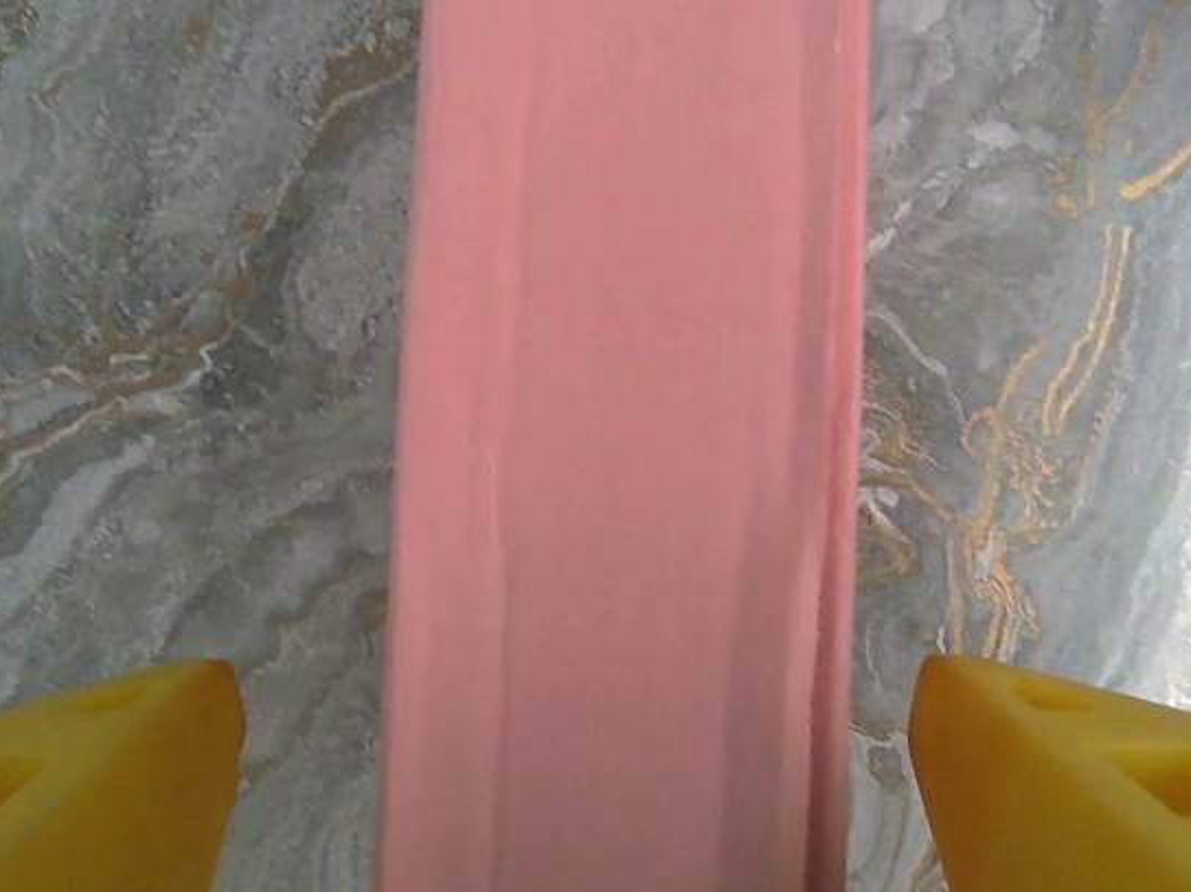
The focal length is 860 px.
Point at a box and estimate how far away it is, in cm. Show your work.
Pixel: (628, 410)
Edges: (402, 377), (861, 393)
Span in the image = √((861 − 402)² + (393 − 377)²) = 459 px
Real span ≈ 4.2 cm
Distance from the camera = focal length × real span ÷ span in the image = 860 × 4.2 ÷ 459 = 7.9 cm
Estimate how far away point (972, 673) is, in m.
0.083
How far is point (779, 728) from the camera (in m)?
0.074
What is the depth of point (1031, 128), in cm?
17.3
